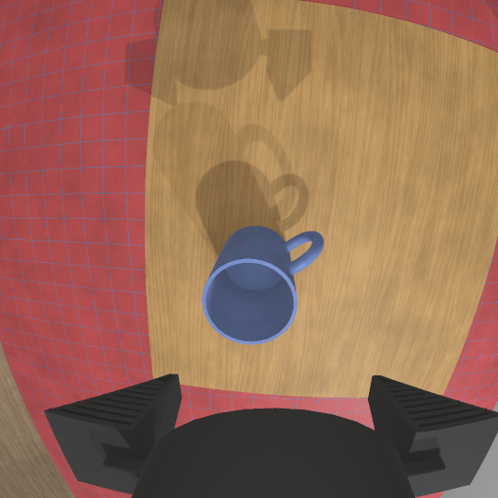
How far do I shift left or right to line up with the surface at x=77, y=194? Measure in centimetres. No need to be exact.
left: 23
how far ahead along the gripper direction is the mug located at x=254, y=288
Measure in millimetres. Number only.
224
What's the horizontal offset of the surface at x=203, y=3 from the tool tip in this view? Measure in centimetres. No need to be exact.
left: 8
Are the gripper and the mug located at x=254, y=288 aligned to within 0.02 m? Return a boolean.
False
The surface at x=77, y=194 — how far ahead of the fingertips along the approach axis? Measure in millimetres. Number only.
220
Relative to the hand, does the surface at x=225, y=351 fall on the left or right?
left
